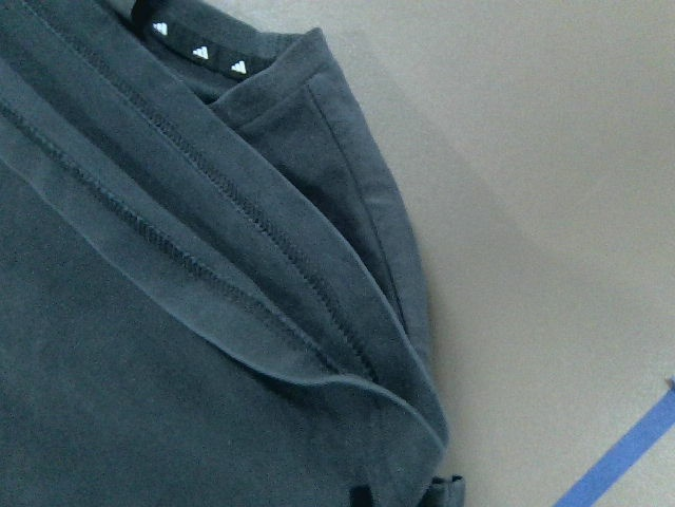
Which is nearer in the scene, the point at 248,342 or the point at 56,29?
the point at 248,342

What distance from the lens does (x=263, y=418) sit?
191 millimetres

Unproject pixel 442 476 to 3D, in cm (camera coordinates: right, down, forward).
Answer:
(4.1, 8.8, 19.2)

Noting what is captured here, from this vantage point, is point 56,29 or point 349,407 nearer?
point 349,407

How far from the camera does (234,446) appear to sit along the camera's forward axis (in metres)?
0.191

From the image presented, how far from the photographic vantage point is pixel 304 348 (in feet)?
0.601

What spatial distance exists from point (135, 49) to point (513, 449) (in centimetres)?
22.3

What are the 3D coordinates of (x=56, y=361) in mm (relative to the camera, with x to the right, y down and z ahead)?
(-118, 46, 203)

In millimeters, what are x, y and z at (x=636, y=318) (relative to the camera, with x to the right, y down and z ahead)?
(117, 26, 192)

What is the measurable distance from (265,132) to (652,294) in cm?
16.7

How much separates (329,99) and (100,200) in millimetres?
101

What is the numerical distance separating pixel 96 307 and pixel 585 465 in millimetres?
207

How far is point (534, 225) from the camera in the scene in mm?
196

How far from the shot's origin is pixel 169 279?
0.635ft

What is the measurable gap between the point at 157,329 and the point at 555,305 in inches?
6.33

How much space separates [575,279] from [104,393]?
0.643 feet

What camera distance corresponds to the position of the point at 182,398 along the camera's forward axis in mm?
196

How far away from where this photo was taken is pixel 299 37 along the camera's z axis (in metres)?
0.199

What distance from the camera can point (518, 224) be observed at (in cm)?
19.6

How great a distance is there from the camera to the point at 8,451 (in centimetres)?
19.7
